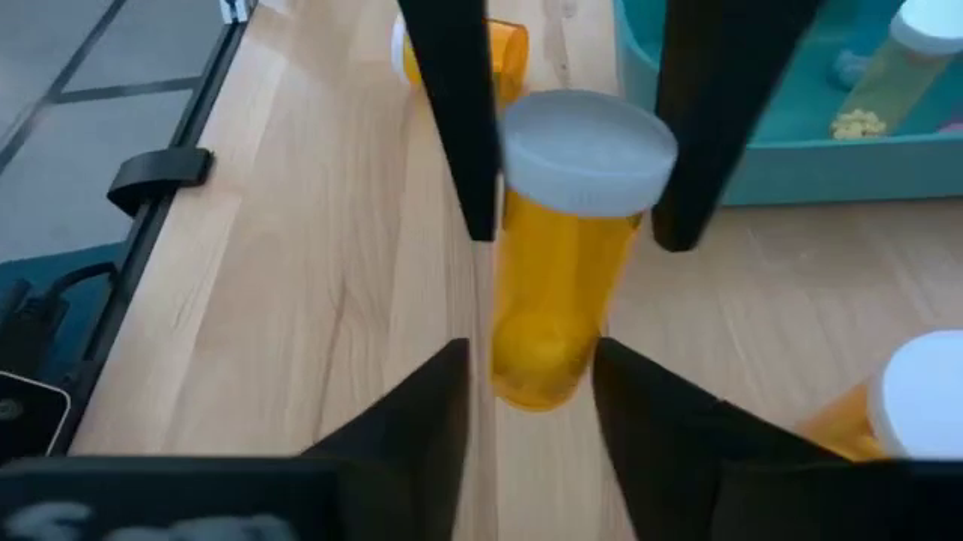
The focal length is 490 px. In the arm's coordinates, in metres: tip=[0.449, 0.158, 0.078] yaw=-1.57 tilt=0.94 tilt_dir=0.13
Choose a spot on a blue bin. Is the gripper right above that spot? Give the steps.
Blue bin: pixel (801, 167)
Spot straight below the gripper: (530, 355)
Gap right in the image ≈ 0.103 m
Gap up in the image ≈ 0.089 m
Image right, in the arm's axes = (cos(yaw), sin(yaw)) = (cos(-1.57), sin(-1.57)) = (0.001, -1.000)
Image up, in the arm's axes = (-sin(yaw), cos(yaw)) = (1.000, 0.001)
Move = gap right × image right + gap up × image up = 0.103 × (0.001, -1.000) + 0.089 × (1.000, 0.001) = (0.089, -0.103) m
New position = tip + move = (0.449, 0.158) + (0.089, -0.103) = (0.538, 0.055) m
Distance to move = √(0.089² + (-0.103)²) = 0.136 m
Lined up (within 0.02 m)? 0.136 ≥ 0.02, so no
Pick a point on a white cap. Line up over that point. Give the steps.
White cap: pixel (590, 149)
Spot straight below the gripper: (530, 355)
Gap right in the image ≈ 0.014 m
Gap up in the image ≈ 0.006 m
Image right, in the arm's axes = (cos(yaw), sin(yaw)) = (cos(-1.57), sin(-1.57)) = (0.001, -1.000)
Image up, in the arm's axes = (-sin(yaw), cos(yaw)) = (1.000, 0.001)
Move = gap right × image right + gap up × image up = 0.014 × (0.001, -1.000) + 0.006 × (1.000, 0.001) = (0.006, -0.014) m
New position = tip + move = (0.449, 0.158) + (0.006, -0.014) = (0.455, 0.144) m
Distance to move = √(0.006² + (-0.014)²) = 0.015 m
Lined up already (within 0.02 m)? 0.015 < 0.02, so yes
